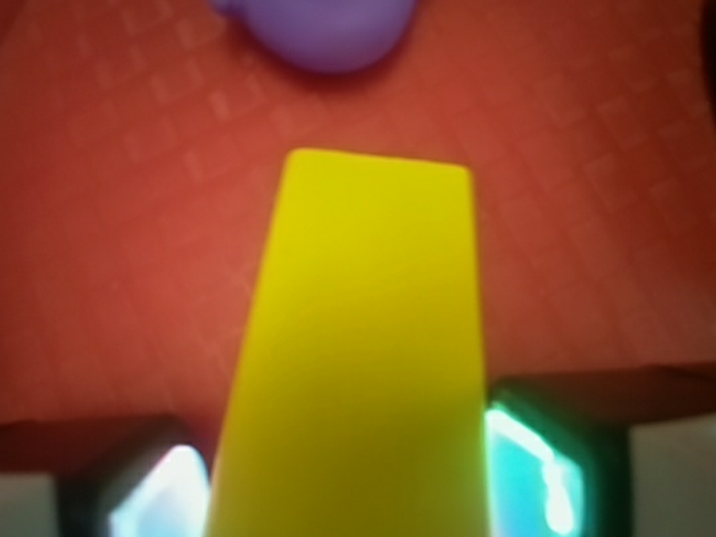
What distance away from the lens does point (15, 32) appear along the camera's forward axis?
0.246ft

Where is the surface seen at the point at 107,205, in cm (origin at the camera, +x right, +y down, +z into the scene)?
(-4.0, -1.0, 6.9)

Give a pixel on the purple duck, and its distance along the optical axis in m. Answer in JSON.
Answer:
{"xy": [325, 4], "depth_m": 0.062}

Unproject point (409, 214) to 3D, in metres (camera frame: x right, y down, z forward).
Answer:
(0.008, -0.008, 0.068)

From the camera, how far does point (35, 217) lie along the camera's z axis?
0.068 metres

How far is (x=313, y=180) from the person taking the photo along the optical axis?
0.070 metres

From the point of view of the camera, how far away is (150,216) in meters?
0.070

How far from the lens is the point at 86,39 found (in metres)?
0.074

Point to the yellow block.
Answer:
(365,387)

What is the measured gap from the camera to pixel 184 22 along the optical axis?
0.250ft

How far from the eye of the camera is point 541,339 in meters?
0.069

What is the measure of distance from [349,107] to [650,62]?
5.7 cm

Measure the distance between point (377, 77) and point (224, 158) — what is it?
0.029 m

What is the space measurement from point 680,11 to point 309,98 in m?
0.076

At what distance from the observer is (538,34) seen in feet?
0.258

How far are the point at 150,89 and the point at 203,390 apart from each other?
2.01 inches

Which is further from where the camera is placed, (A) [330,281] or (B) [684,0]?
(B) [684,0]
